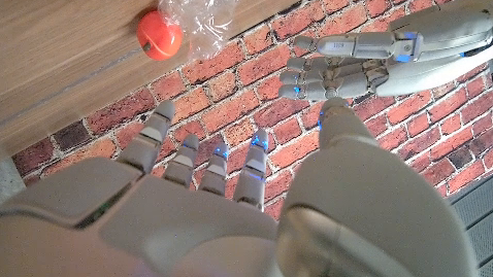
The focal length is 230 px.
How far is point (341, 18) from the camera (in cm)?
72.8
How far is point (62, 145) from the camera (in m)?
0.636
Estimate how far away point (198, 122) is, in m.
0.684
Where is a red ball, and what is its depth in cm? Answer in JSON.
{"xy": [159, 35], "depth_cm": 29.3}
